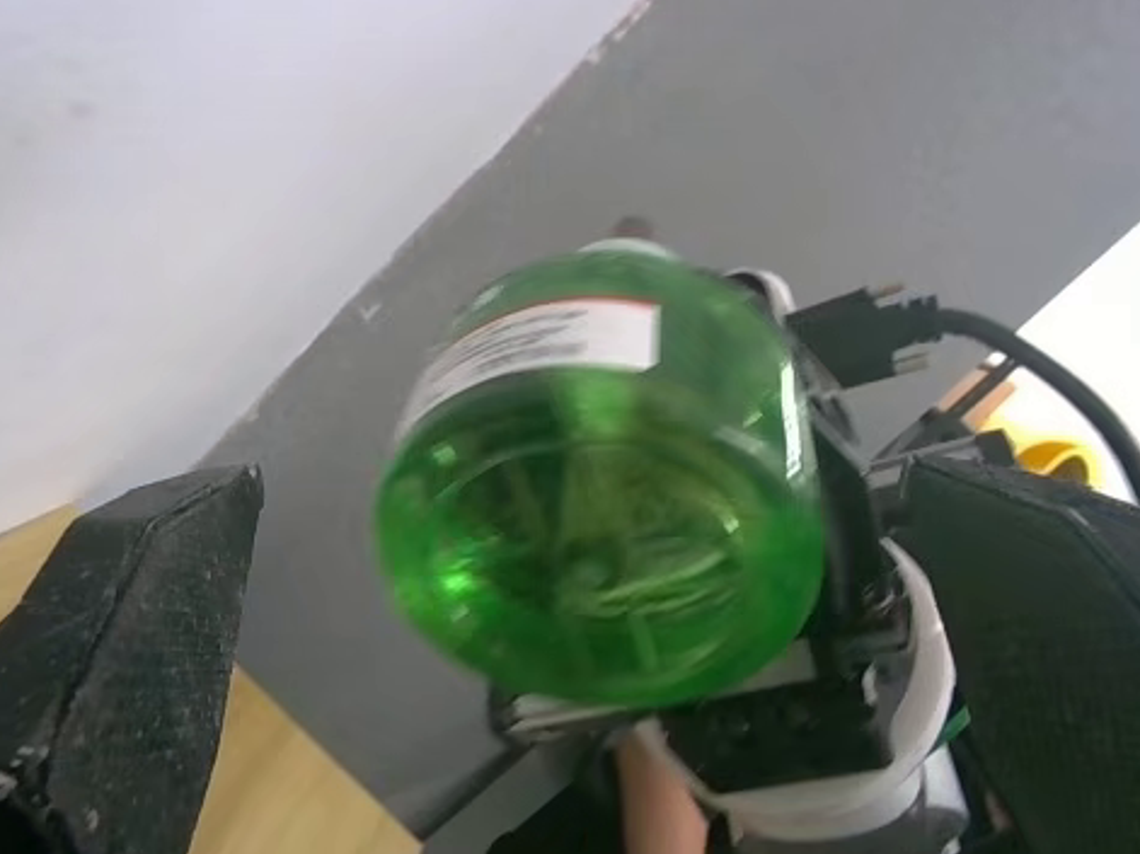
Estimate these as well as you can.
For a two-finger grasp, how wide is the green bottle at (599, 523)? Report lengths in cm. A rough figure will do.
Roughly 6 cm.

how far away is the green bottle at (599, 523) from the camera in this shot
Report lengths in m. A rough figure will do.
Roughly 0.12 m.

